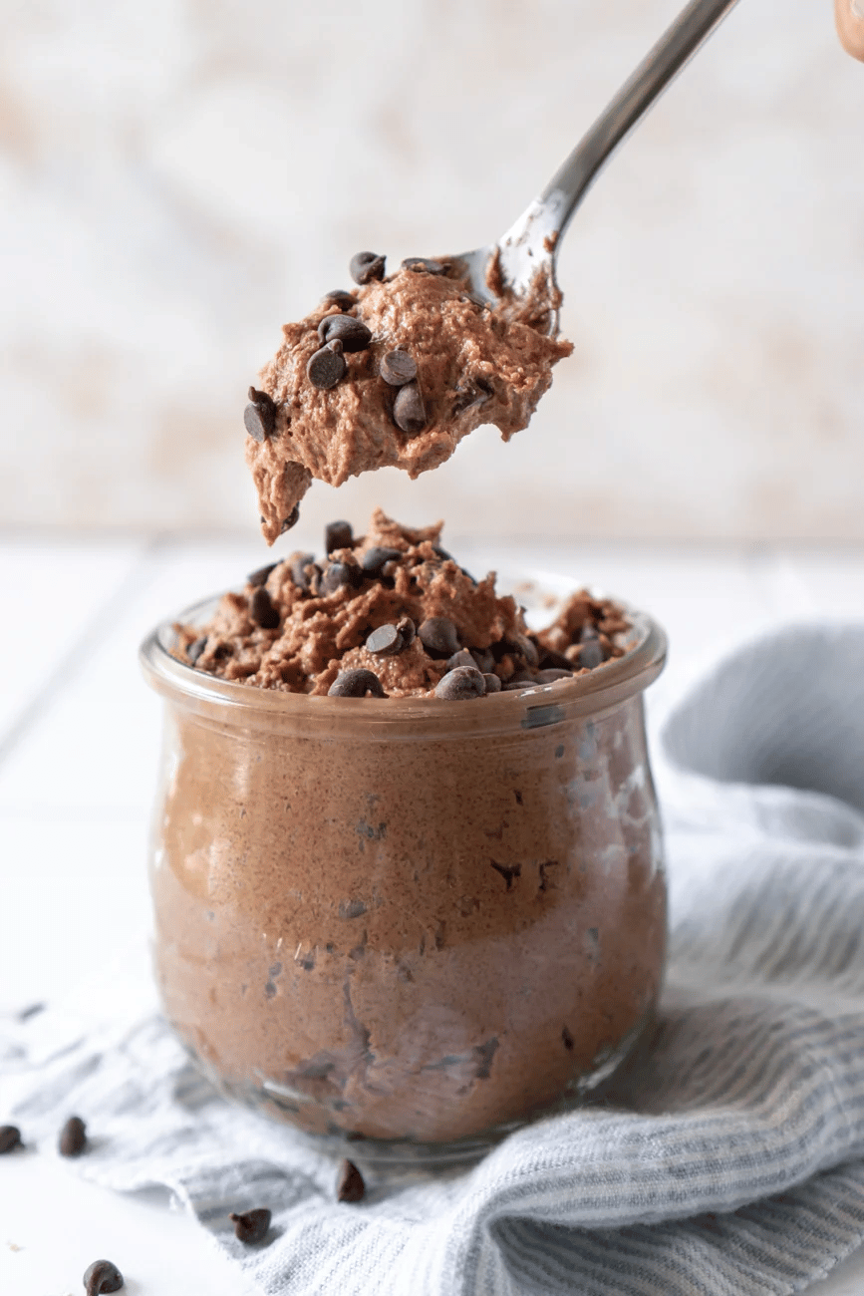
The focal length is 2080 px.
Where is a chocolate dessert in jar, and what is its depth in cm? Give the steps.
Location: (407, 845)
Opposite edges: (376, 518), (437, 1156)
Apparent size = sqrt((437 - 376)^2 + (1156 - 518)^2) = 641 px
True size ≈ 9.7 cm
Depth = focal length * true size / apparent size = 2080 * 9.7 / 641 = 31.5 cm
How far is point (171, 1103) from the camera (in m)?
0.351
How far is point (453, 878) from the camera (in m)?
0.306
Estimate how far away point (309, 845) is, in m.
0.308
